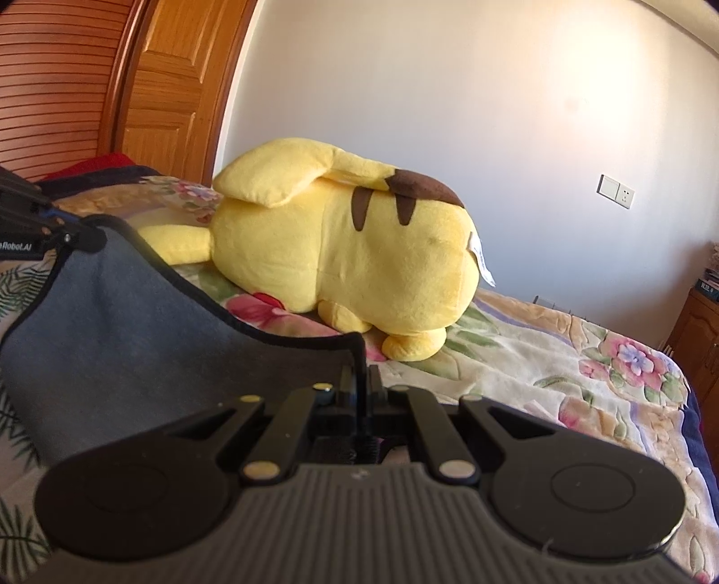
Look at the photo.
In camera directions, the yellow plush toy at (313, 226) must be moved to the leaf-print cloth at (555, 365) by 37.3 centimeters to the right, 20.0 centimeters down and 6.1 centimeters forward.
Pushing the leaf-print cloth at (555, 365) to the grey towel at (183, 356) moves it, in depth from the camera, closer
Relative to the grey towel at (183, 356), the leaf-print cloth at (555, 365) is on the right in the image.
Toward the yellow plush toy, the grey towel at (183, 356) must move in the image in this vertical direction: up.
